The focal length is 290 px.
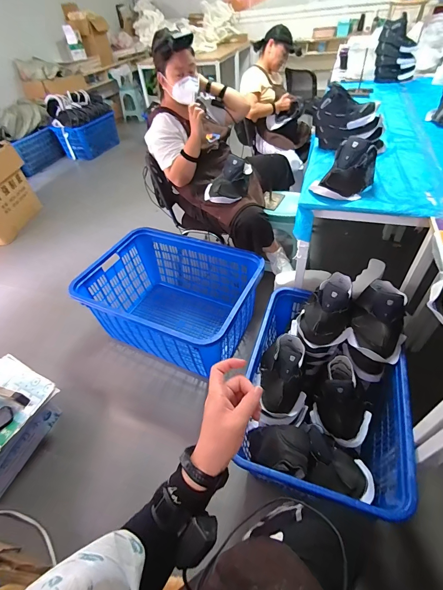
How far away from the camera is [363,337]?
1.043m

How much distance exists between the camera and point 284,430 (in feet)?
3.074

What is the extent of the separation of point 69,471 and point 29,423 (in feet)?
0.888

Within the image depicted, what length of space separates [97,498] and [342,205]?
1534mm

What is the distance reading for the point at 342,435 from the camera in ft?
3.237

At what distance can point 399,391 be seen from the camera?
95.1cm

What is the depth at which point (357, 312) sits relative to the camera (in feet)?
3.499

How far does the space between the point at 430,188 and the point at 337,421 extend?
35.61 inches

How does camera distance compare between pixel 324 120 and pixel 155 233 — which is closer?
pixel 324 120

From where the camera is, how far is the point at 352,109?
1.225 metres

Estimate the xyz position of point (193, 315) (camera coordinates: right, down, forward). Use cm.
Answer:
(-16.4, 12.2, 171.3)

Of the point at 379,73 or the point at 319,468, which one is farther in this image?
the point at 379,73

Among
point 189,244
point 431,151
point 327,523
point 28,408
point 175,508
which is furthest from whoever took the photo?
point 189,244

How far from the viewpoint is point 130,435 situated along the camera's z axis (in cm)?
135.9

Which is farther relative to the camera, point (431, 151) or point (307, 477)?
point (431, 151)

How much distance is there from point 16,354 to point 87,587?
179.0cm

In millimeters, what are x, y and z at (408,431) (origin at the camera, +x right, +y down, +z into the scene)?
(546, 399, 842)

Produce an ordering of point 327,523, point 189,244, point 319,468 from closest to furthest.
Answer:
point 327,523, point 319,468, point 189,244

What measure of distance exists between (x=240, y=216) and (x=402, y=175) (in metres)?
0.677

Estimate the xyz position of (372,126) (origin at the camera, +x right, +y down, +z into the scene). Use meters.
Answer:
(0.642, -0.717, 1.230)

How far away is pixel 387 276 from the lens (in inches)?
84.54

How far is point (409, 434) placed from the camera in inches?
32.99

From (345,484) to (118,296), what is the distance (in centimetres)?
138.3
